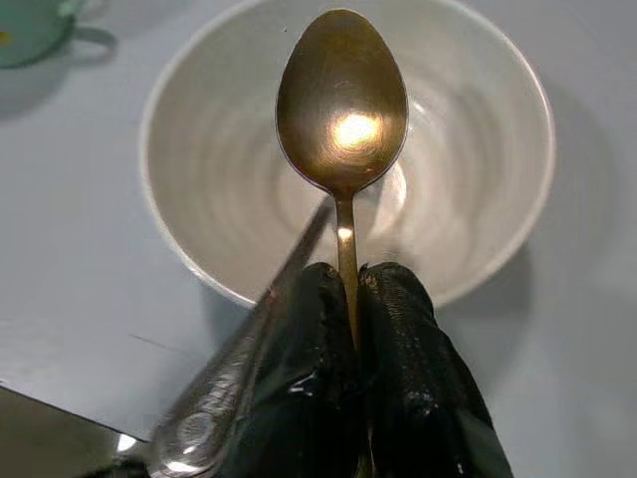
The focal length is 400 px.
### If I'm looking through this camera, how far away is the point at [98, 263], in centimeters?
Around 21.0 centimeters.

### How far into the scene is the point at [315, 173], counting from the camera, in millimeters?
Around 125 millimeters.

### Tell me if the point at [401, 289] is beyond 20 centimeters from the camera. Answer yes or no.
No.

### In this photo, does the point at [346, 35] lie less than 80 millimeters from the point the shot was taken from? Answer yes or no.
No.

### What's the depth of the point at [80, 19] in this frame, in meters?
Around 0.272 meters.

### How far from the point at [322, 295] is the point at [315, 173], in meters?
Around 0.055 meters.

